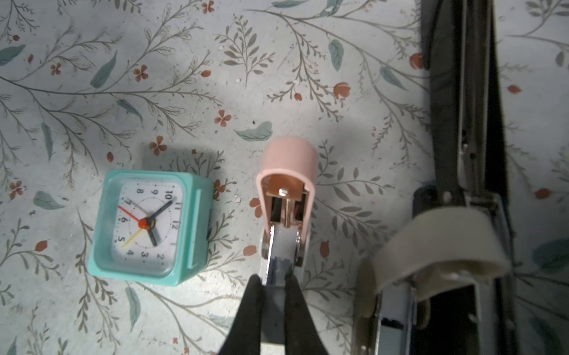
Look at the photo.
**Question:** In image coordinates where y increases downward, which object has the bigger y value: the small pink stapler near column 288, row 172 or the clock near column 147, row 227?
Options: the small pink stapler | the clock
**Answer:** the clock

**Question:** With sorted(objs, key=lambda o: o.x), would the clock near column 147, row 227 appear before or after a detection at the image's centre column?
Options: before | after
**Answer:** before

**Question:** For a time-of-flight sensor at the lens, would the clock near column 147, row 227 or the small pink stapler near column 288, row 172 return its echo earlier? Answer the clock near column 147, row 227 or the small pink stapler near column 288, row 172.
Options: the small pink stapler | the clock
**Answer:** the small pink stapler

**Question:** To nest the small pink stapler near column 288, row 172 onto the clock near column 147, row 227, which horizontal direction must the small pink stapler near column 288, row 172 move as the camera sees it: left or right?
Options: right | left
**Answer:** left

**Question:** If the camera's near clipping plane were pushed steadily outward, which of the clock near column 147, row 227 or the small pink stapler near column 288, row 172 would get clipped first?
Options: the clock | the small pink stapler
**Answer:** the small pink stapler

